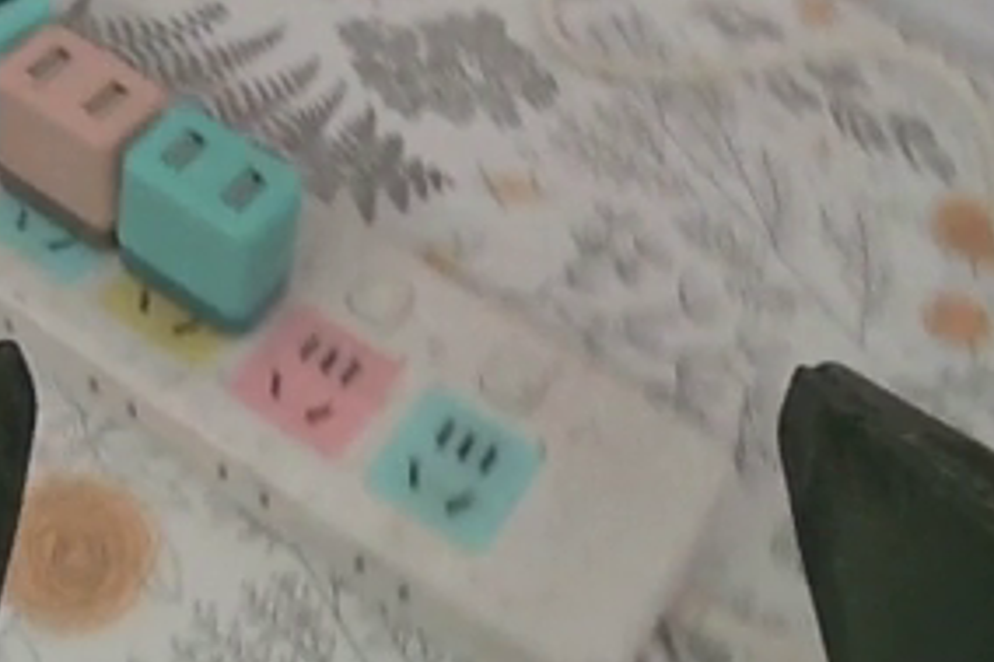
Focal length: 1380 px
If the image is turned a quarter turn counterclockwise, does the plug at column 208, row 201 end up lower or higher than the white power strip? Lower.
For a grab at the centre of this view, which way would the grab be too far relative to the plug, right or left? Right.
